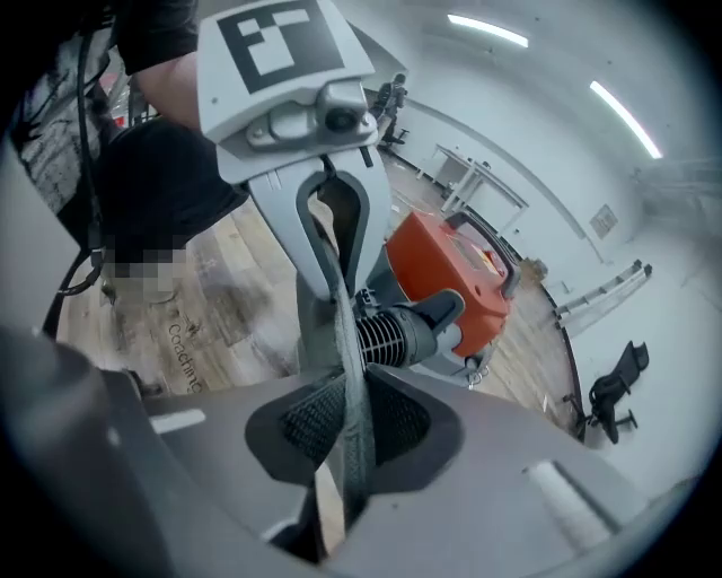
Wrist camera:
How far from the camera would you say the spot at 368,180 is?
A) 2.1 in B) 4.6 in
B
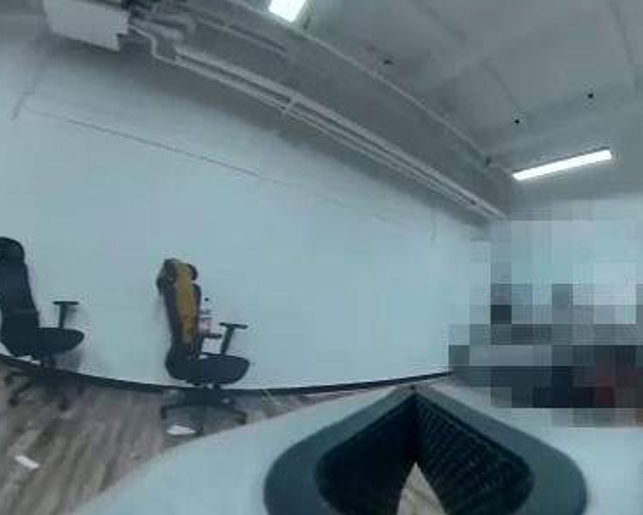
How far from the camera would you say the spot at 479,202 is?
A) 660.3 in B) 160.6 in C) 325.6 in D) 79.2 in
B
